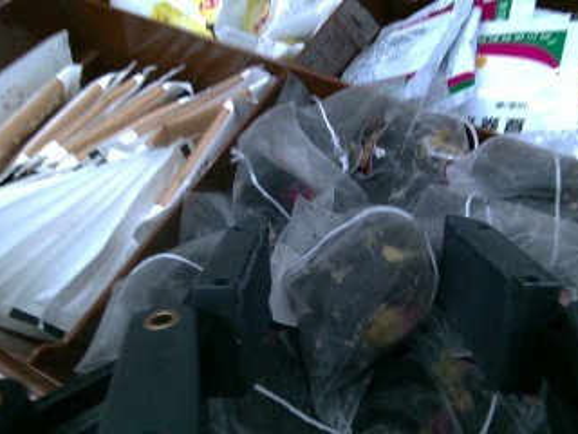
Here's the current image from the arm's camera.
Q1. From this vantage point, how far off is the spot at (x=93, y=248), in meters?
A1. 0.119 meters

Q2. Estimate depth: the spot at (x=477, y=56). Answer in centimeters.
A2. 16.1 centimeters

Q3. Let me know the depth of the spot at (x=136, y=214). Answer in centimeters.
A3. 12.4 centimeters

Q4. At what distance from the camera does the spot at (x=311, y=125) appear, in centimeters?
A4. 13.0 centimeters

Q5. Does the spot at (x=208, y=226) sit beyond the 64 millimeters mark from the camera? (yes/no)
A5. yes

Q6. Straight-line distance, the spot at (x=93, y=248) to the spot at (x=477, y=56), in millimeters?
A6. 164 millimeters

